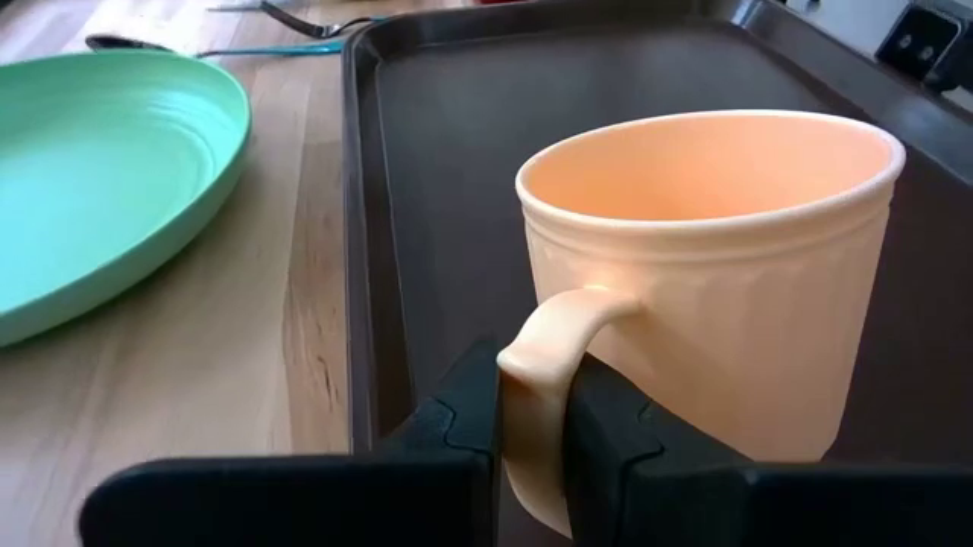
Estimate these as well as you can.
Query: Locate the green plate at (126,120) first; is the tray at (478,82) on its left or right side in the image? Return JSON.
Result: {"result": "right"}
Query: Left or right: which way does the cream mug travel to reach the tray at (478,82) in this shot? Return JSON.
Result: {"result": "left"}
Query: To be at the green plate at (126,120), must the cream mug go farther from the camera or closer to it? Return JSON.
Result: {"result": "farther"}
